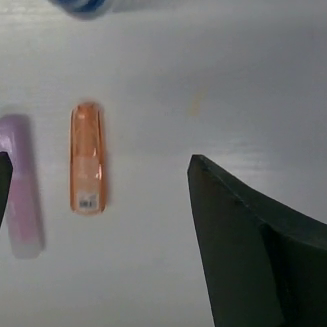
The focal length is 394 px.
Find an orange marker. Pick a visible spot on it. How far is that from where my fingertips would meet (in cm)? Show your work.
Where the fingertips would meet: pixel (97, 163), depth ~ 14.9 cm
Orange marker: pixel (86, 159), depth ~ 28.5 cm
Ahead = object depth - fingertip depth = 28.5 - 14.9 = 13.6 cm
Right of the fingertips ~ -1.3 cm
Down from the fingertips ~ 1.4 cm
Straight-line distance = sqrt(ahead**2 + right**2 + down**2) = sqrt(13.6**2 + (-1.3)**2 + 1.4**2) = 13.7 cm
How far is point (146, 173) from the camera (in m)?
0.30
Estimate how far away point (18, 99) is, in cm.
28.6
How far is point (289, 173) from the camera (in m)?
0.29
